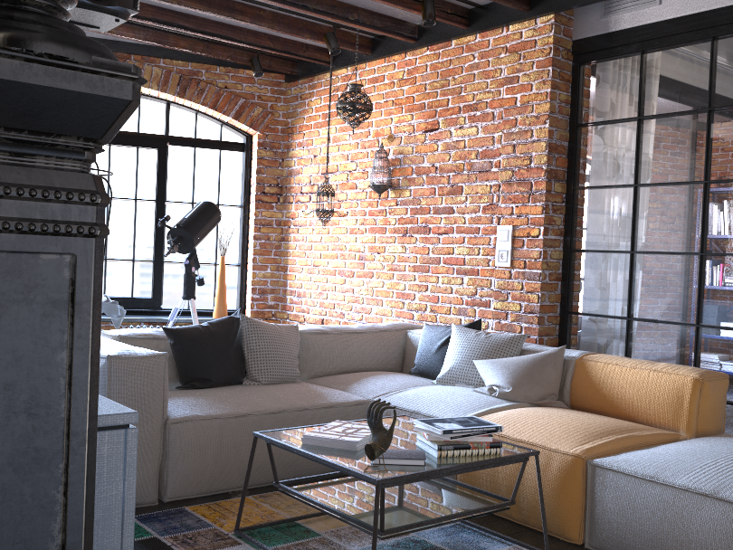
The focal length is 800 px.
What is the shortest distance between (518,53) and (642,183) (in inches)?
45.1

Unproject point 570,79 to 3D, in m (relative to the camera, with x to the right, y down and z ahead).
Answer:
(1.23, -1.18, 4.79)

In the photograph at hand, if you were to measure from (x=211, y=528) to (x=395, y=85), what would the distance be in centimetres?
367

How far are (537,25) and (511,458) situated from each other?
2.96 m

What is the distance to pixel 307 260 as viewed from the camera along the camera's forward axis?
670 centimetres

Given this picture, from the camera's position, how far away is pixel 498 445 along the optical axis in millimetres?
2832

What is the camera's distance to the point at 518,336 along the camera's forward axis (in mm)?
4353

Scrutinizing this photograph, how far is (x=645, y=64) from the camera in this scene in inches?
173

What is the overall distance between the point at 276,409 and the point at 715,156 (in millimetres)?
2559

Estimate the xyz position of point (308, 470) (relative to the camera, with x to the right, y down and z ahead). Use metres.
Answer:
(-0.28, 0.95, 3.88)

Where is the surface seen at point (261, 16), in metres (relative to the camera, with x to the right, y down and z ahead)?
(-0.70, -1.73, 5.42)

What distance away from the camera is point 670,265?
168 inches

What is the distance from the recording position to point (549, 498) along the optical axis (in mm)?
3149

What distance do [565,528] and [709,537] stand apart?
24.0 inches

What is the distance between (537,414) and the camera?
3.60m

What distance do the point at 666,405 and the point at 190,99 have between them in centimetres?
467

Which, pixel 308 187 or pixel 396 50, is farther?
pixel 308 187

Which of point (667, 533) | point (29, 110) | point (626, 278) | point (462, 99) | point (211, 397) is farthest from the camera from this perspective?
point (462, 99)

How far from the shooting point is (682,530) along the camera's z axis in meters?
2.72

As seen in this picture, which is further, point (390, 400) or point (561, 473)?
point (390, 400)

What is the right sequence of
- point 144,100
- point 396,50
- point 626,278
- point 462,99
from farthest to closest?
point 144,100 → point 396,50 → point 462,99 → point 626,278

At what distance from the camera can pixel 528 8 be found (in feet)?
15.6

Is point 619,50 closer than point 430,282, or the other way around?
point 619,50
